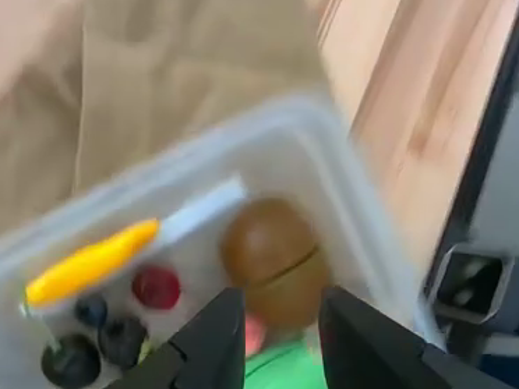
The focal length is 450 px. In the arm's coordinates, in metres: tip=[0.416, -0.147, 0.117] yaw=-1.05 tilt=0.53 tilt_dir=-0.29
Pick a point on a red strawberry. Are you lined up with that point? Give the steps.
Red strawberry: pixel (156, 286)
Where the gripper would land: (171, 270)
Offset right in the image ≈ -0.007 m
Offset up in the image ≈ -0.008 m
Image right, in the arm's axes = (cos(yaw), sin(yaw)) = (cos(-1.05), sin(-1.05)) = (0.498, -0.867)
Image up, in the arm's axes = (-sin(yaw), cos(yaw)) = (0.867, 0.498)
Move = offset right * image right + offset up * image up = -0.007 * (0.498, -0.867) + (-0.008) * (0.867, 0.498) = (-0.010, 0.002) m
New position = tip + move = (0.416, -0.147) + (-0.010, 0.002) = (0.406, -0.145) m
Distance to move = sqrt((-0.010)^2 + 0.002^2) = 0.010 m
Lined up (within 0.02 m)? 0.010 < 0.02, so yes
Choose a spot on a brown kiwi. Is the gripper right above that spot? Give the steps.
Brown kiwi: pixel (271, 248)
Where the gripper would land: (171, 270)
Offset right in the image ≈ 0.037 m
Offset up in the image ≈ 0.011 m
Image right, in the arm's axes = (cos(yaw), sin(yaw)) = (cos(-1.05), sin(-1.05)) = (0.498, -0.867)
Image up, in the arm's axes = (-sin(yaw), cos(yaw)) = (0.867, 0.498)
Move = offset right * image right + offset up * image up = 0.037 * (0.498, -0.867) + 0.011 * (0.867, 0.498) = (0.028, -0.027) m
New position = tip + move = (0.416, -0.147) + (0.028, -0.027) = (0.444, -0.174) m
Distance to move = sqrt(0.028^2 + (-0.027)^2) = 0.039 m
Lined up (within 0.02 m)? 0.039 >= 0.02, so no
